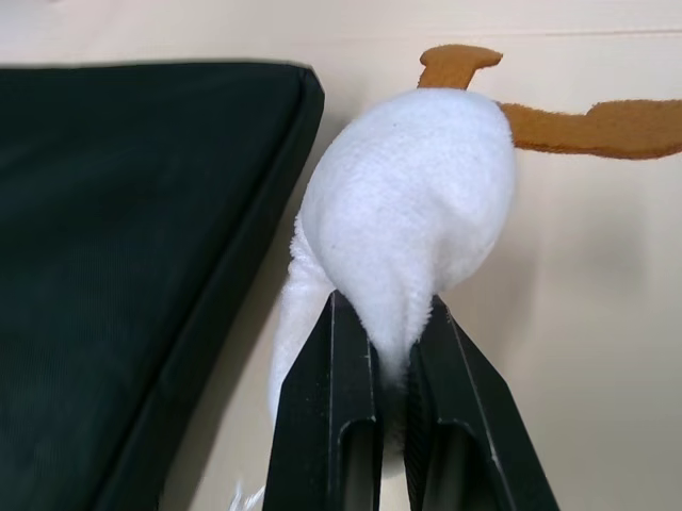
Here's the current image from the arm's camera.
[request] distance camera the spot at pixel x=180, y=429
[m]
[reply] 0.129 m.
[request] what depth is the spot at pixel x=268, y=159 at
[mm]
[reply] 151 mm.
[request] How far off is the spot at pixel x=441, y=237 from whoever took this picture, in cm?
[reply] 7.5 cm.
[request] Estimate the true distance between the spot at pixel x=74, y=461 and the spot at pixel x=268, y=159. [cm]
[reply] 10.6 cm.
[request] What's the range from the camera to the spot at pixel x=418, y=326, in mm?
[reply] 69 mm.
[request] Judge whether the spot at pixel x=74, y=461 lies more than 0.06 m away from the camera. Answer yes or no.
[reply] Yes.
